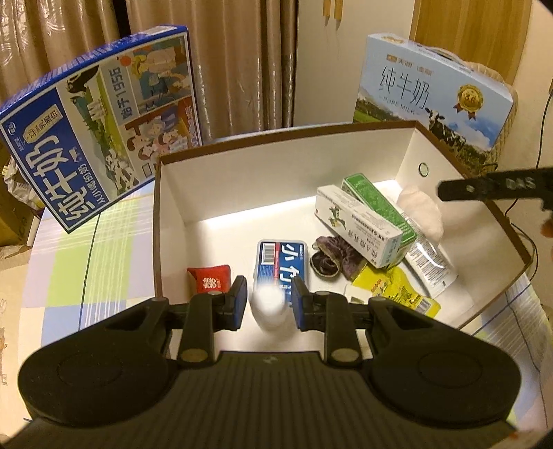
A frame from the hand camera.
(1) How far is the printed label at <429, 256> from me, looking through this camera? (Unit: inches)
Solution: 11 in
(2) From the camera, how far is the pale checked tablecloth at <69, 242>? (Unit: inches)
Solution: 12 in
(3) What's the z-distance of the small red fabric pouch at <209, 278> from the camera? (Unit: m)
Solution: 0.26 m
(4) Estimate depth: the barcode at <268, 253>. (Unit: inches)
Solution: 11 in
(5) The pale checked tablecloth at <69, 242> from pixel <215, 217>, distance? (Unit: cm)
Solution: 25 cm
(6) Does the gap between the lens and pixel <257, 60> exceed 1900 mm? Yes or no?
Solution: no
